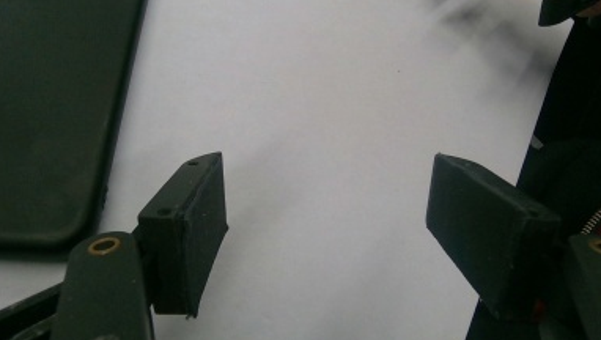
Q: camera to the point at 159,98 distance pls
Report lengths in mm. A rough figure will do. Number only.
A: 155
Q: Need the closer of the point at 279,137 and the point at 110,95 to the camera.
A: point at 110,95
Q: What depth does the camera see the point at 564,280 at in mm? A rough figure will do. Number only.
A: 65
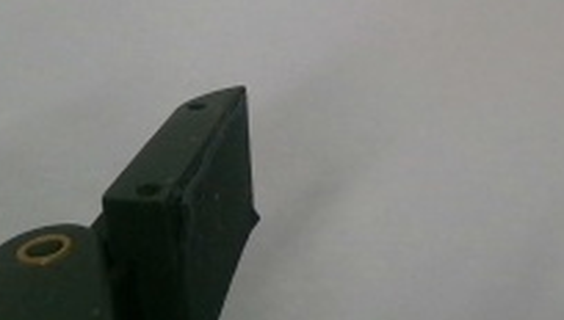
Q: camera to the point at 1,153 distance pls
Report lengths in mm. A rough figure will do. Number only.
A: 146
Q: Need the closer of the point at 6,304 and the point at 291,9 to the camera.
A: point at 6,304
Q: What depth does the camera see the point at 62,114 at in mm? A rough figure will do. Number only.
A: 153
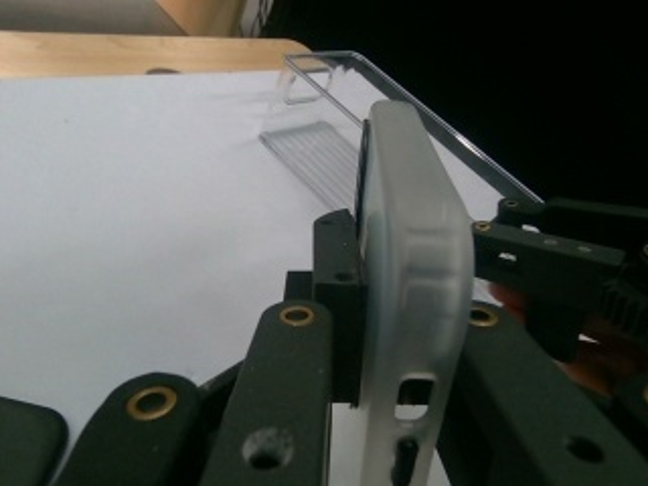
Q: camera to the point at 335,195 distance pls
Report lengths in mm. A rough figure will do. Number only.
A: 357
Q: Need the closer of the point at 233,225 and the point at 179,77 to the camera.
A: point at 233,225
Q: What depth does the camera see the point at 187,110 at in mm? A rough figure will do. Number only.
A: 358
